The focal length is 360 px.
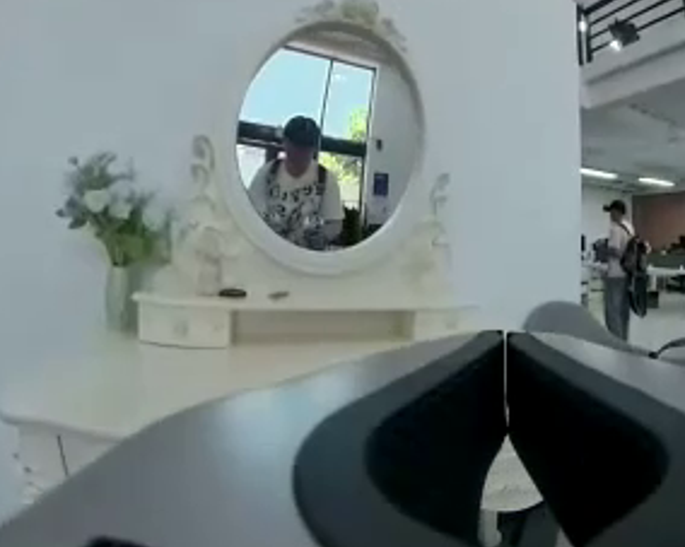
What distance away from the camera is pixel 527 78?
36.42 inches

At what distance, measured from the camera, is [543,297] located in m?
1.054

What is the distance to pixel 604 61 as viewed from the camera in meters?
2.142

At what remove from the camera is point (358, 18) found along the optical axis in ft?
2.570

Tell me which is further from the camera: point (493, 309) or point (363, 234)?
point (493, 309)

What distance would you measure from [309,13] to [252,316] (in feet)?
2.241

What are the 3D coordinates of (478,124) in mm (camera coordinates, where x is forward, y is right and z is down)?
(906, 358, -409)

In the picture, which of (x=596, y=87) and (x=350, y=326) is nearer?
(x=350, y=326)

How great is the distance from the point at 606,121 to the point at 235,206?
368.1 centimetres

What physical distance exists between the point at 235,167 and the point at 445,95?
54.8 cm

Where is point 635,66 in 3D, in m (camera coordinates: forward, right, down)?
(1.896, 2.225, -1.586)

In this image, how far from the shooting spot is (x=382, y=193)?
0.899 metres

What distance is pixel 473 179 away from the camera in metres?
0.927

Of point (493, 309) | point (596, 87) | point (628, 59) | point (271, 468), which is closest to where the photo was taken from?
point (271, 468)

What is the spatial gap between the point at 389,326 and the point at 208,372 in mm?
381

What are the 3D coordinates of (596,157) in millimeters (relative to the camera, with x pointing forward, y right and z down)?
(3687, 3158, -1367)

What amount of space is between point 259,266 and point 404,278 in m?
0.330

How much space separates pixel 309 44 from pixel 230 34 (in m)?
0.184

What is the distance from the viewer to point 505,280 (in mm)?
998

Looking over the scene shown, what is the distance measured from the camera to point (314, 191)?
0.864 m

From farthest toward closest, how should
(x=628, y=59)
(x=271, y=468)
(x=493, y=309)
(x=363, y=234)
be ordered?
1. (x=628, y=59)
2. (x=493, y=309)
3. (x=363, y=234)
4. (x=271, y=468)

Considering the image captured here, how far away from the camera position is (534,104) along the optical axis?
0.948 metres

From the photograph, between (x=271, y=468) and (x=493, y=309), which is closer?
(x=271, y=468)
